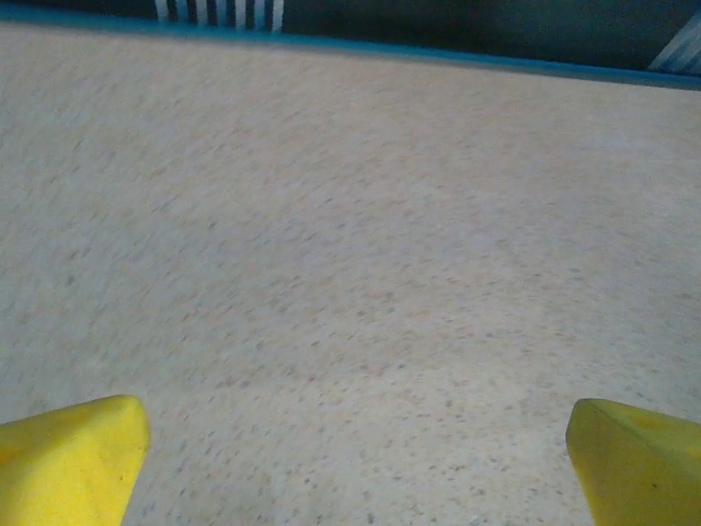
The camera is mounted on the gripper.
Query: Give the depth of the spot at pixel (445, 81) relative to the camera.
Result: The z-distance from the camera to the spot at pixel (445, 81) is 44.9 cm.
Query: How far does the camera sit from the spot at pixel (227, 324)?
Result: The spot at pixel (227, 324) has a depth from the camera of 27.6 cm.
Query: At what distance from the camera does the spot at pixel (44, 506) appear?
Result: Along the camera's viewing axis, the spot at pixel (44, 506) is 6.5 cm out.
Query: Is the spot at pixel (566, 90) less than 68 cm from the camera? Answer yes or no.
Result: yes
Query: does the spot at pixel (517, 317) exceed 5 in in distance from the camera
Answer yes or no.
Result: yes
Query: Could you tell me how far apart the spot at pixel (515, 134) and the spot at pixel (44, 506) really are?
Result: The vector from the spot at pixel (515, 134) to the spot at pixel (44, 506) has a length of 45.6 cm.
